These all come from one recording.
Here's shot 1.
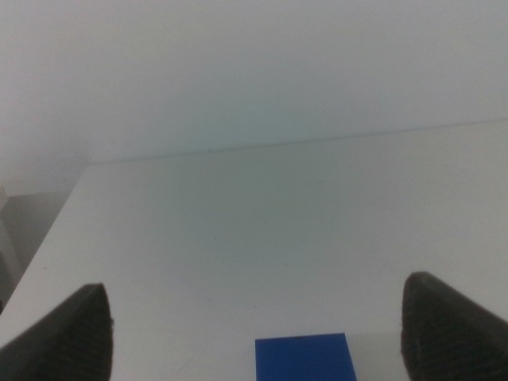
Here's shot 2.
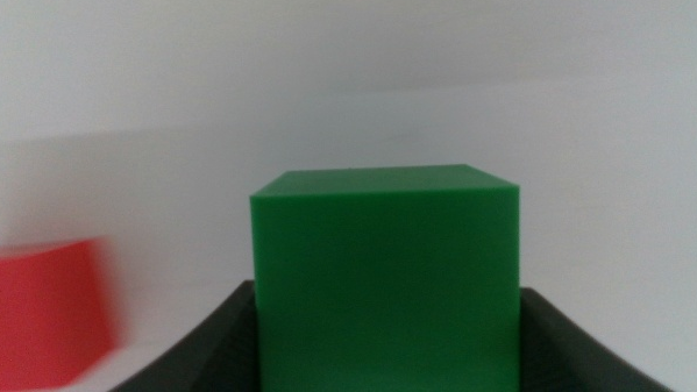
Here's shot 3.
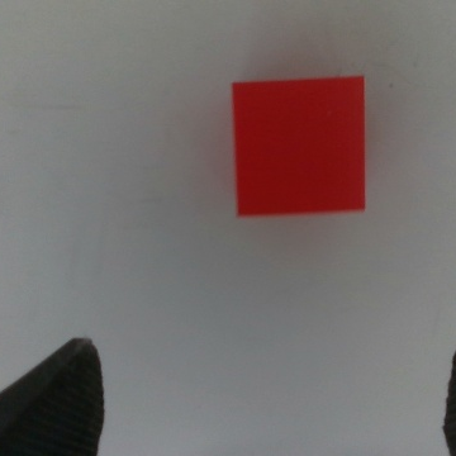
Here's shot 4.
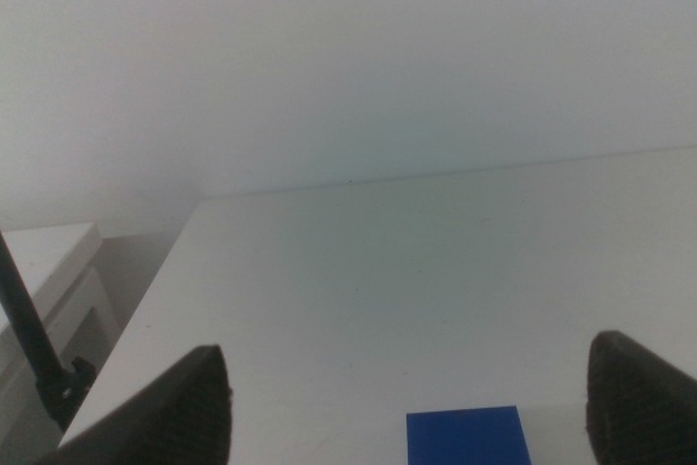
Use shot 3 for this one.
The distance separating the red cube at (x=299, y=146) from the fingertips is 4 in.
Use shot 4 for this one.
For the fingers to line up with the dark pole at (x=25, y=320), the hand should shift 11 in to the left.
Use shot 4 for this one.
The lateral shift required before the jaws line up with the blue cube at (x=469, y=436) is 1 in to the right.
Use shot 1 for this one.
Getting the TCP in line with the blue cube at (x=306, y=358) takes 1 in to the right and 4 in down.
